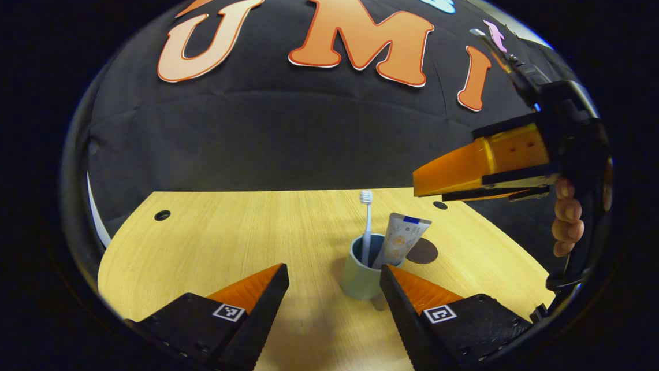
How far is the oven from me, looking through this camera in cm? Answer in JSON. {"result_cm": null}
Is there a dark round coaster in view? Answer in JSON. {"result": true}
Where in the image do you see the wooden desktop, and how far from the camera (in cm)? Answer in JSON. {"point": [244, 236], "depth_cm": 36.6}
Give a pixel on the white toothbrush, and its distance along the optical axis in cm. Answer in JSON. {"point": [366, 245], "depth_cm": 25.7}
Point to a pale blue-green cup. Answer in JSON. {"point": [359, 273]}
